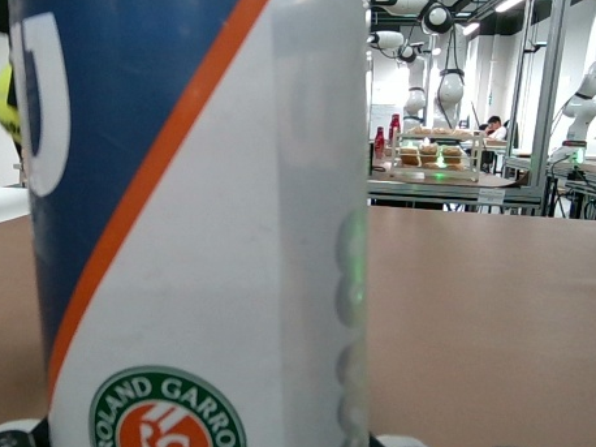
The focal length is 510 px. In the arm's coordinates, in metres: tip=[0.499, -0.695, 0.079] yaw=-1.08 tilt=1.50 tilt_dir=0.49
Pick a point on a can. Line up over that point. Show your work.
Can: pixel (185, 214)
Where the gripper would land: below the image
Offset right in the image ≈ -0.001 m
Offset up in the image ≈ -0.071 m (measured in the arm's xy plane; from this camera angle, the point appears above the landing spot)
Image right, in the arm's axes = (cos(yaw), sin(yaw)) = (cos(-1.08), sin(-1.08)) = (0.471, -0.882)
Image up, in the arm's axes = (-sin(yaw), cos(yaw)) = (0.882, 0.471)
Move = offset right × image right + offset up × image up = -0.001 × (0.471, -0.882) + (-0.071) × (0.882, 0.471) = (-0.063, -0.033) m
Goal = tip + move = (0.499, -0.695) + (-0.063, -0.033) = (0.436, -0.728) m
Distance to move = √((-0.063)² + (-0.033)²) = 0.071 m
Lined up before moving (within 0.02 m)? 0.071 ≥ 0.02, so no
